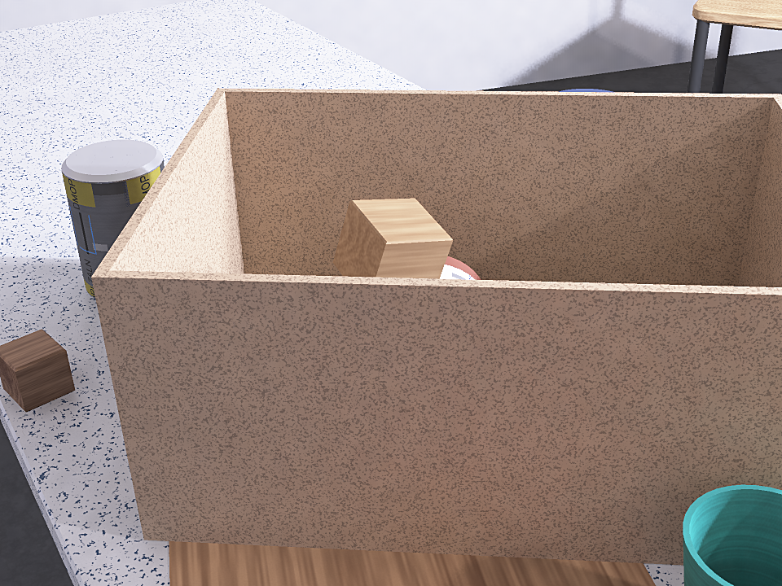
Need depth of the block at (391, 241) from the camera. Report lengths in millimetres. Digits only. 559
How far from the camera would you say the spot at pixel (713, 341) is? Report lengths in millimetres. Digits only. 459
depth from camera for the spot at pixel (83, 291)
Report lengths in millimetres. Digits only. 790
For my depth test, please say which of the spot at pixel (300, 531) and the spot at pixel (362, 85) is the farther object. spot at pixel (362, 85)
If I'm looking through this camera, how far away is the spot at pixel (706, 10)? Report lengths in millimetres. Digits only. 2147
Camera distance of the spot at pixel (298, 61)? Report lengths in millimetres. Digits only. 1275
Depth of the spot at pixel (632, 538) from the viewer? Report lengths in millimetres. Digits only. 526
